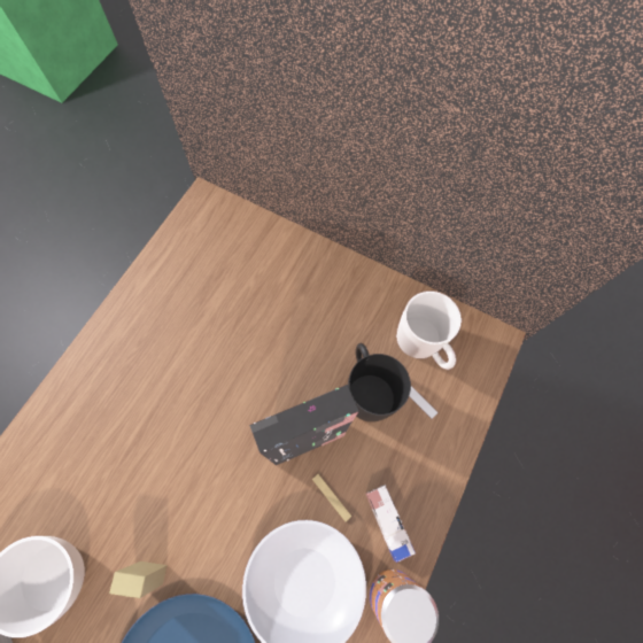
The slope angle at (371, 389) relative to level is 0°.
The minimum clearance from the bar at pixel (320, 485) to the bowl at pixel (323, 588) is 3 cm.
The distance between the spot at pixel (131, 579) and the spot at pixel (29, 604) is 19 cm.
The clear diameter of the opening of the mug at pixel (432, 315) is 8 cm.
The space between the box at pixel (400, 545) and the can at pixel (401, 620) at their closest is 1 cm.
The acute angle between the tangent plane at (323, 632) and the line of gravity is 56°.
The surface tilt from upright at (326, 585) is 90°.
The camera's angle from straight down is 20°.
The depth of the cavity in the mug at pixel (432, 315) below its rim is 9 cm.
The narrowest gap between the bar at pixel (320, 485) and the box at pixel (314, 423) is 4 cm.
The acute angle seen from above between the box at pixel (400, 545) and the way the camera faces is 27°.
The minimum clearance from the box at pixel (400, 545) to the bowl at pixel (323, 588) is 5 cm.
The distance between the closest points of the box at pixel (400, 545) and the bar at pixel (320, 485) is 3 cm.
